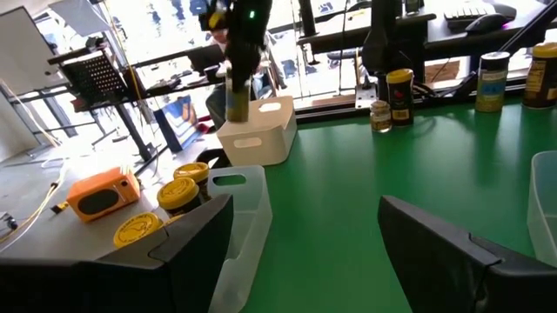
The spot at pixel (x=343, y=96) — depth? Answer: ~776 mm.
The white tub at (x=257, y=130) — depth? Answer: ~536 mm.
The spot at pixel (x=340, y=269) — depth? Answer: ~328 mm.
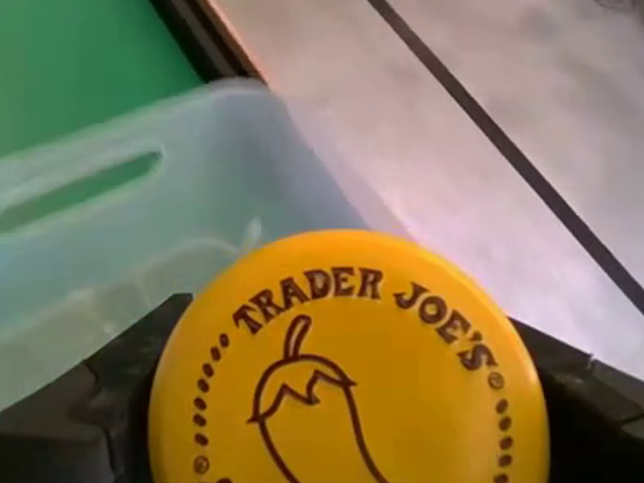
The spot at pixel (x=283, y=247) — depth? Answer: ~72 mm.
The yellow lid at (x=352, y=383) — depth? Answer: ~68 mm.
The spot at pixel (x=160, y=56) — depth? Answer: ~263 mm.
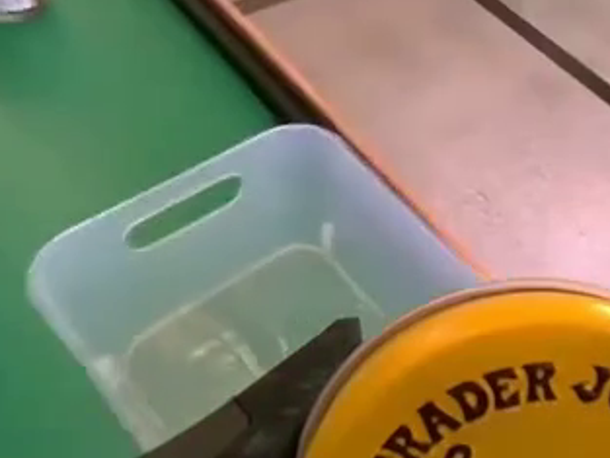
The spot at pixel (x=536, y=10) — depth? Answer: ~1912 mm.
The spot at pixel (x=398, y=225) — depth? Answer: ~298 mm.
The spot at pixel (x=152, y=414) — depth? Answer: ~314 mm.
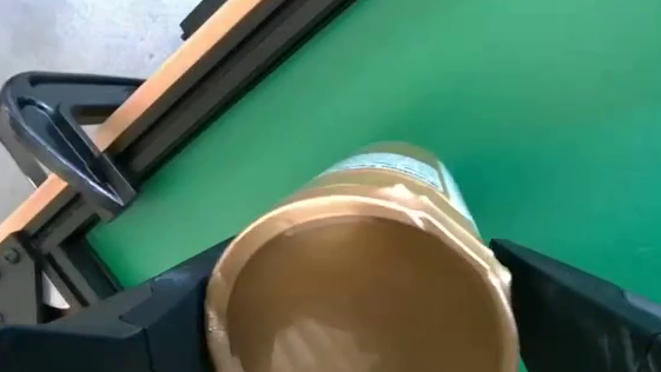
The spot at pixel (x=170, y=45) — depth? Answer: ~1066 mm.
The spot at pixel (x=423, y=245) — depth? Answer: ~76 mm.
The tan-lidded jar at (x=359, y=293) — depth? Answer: ~81 mm.
